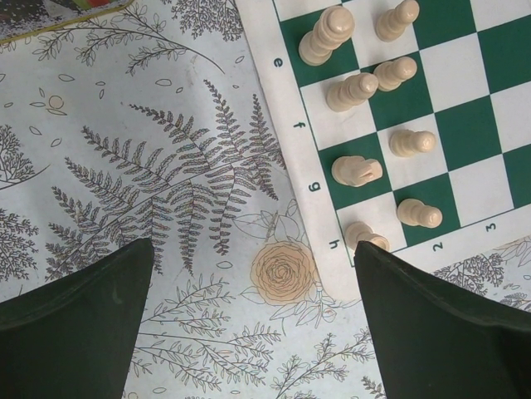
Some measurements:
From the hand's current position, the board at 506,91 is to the right.
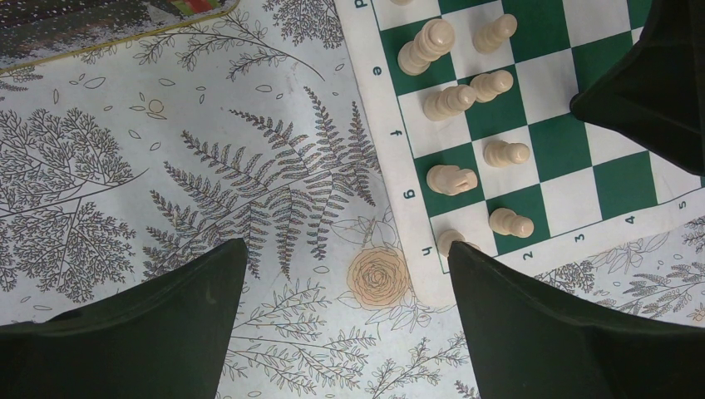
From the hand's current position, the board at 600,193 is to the right.
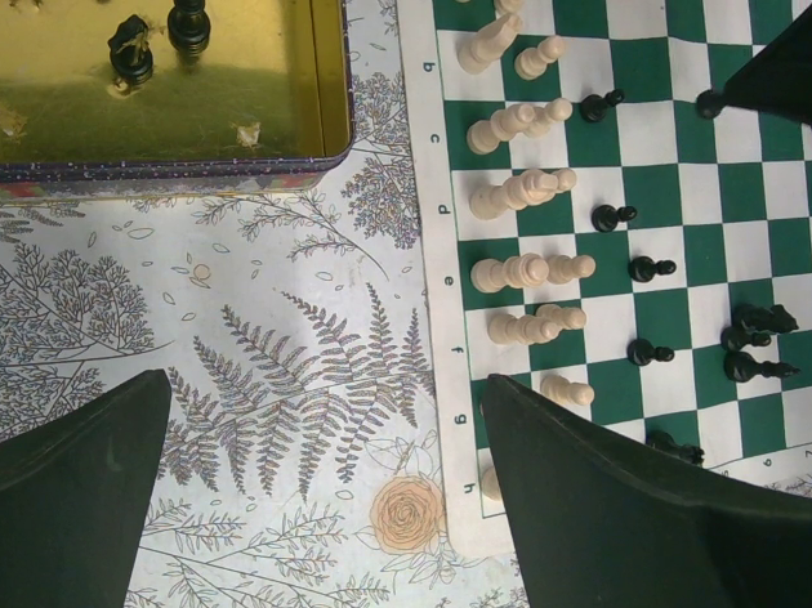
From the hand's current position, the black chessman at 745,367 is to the right.
